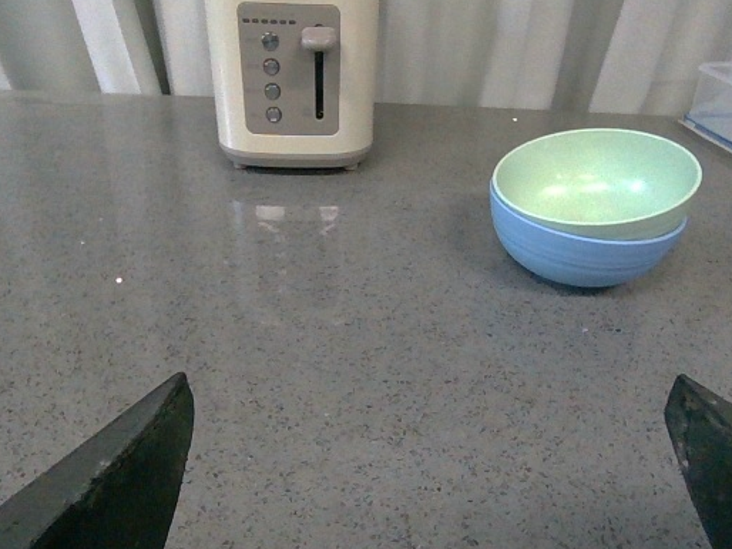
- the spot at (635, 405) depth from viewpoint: 12.1 in
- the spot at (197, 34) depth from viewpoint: 28.5 in
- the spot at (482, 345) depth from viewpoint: 13.5 in
